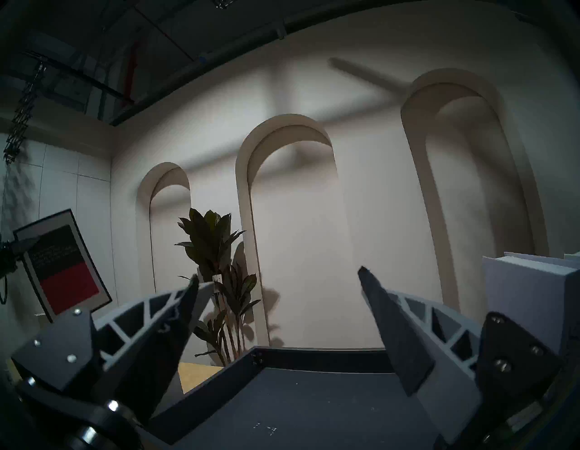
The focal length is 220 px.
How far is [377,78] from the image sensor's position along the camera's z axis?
1.45 metres

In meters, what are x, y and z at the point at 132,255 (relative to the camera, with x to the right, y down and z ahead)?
(-1.601, 0.304, 2.143)

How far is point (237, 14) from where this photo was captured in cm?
282.8

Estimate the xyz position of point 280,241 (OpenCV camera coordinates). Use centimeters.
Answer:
(-5.4, 12.8, 182.4)

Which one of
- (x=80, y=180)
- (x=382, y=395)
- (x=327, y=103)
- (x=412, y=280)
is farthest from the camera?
(x=80, y=180)

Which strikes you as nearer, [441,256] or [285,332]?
[441,256]

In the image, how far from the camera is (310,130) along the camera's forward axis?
1.80 m

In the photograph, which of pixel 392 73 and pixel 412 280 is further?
pixel 392 73

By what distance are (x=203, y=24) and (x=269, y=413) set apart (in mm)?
4515

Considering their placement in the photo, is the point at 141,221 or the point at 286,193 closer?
the point at 286,193

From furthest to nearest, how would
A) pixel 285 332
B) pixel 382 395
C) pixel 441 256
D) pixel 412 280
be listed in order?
1. pixel 285 332
2. pixel 441 256
3. pixel 412 280
4. pixel 382 395

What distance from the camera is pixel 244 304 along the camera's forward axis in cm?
165.5

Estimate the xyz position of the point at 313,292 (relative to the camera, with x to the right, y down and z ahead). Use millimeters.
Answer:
(203, 512, 1693)

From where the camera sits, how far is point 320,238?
1705mm

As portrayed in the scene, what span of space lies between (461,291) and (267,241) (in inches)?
58.20

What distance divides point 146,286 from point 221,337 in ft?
3.86

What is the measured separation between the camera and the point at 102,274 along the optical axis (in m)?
2.08

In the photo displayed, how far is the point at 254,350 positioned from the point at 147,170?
90.71 inches

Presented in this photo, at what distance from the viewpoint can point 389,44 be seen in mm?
1435

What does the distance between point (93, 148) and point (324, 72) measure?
2.57 meters

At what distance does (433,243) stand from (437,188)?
1.284ft

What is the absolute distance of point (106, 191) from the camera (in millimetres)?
2280

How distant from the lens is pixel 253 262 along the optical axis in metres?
1.80
